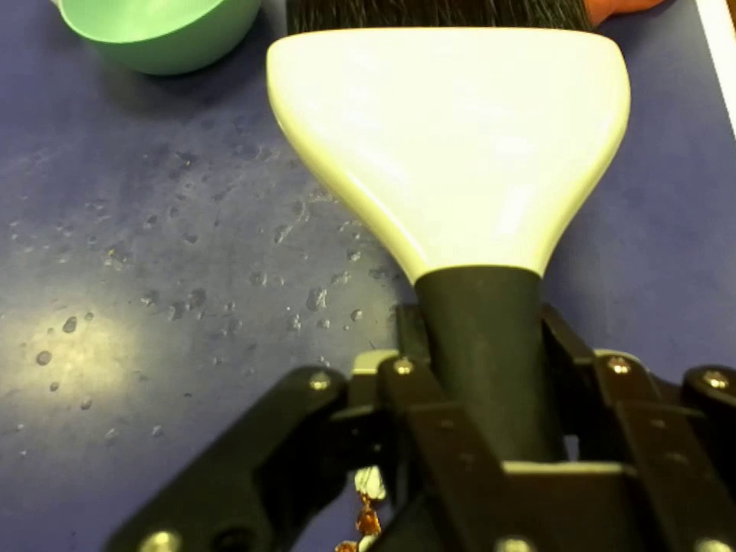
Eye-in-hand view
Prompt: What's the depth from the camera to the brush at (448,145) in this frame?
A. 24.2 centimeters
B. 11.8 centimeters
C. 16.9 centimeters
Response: C

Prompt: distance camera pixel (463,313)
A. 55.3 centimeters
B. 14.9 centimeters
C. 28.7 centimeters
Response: B

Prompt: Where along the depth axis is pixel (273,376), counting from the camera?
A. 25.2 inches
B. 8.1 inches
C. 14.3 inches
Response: C

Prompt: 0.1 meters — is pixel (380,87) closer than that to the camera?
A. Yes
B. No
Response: B

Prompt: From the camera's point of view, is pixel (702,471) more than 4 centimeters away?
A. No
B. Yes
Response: B

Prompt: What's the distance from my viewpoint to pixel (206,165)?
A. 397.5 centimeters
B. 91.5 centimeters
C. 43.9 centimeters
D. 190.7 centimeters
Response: C

